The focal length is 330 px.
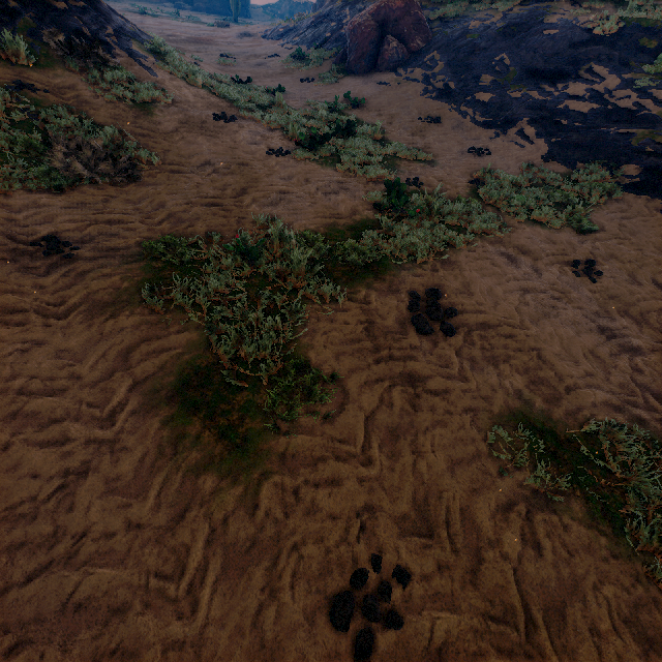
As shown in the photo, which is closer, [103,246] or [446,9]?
[103,246]

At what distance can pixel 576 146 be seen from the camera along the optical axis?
28.7ft

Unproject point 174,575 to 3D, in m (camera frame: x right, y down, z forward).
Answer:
(-0.91, 1.42, 1.92)

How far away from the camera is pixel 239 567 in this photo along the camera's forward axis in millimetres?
1996

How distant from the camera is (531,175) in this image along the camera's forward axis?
7.93m

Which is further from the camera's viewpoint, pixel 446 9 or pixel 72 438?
pixel 446 9

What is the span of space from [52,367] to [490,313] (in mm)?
4600

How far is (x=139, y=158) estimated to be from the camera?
5941 millimetres

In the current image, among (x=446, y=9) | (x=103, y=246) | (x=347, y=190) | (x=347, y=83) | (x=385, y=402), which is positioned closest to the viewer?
(x=385, y=402)

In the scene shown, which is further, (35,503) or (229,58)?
(229,58)

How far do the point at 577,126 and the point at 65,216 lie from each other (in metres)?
12.1

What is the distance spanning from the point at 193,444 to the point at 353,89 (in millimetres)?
15417

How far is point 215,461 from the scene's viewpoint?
94.5 inches

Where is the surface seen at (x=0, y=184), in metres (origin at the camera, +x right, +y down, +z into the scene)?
(-4.28, -1.89, 4.29)

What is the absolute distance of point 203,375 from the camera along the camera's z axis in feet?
9.63

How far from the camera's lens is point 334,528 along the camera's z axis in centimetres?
219

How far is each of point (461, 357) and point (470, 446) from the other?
1.07 meters

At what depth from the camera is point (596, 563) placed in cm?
226

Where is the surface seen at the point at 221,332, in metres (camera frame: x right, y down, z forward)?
(-1.10, 0.02, 3.32)

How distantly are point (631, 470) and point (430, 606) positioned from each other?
218cm

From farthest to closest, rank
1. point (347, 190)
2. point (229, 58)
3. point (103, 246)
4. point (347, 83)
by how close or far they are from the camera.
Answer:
point (229, 58)
point (347, 83)
point (347, 190)
point (103, 246)

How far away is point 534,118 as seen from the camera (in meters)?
9.88

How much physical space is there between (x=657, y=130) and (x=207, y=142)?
10.8 meters
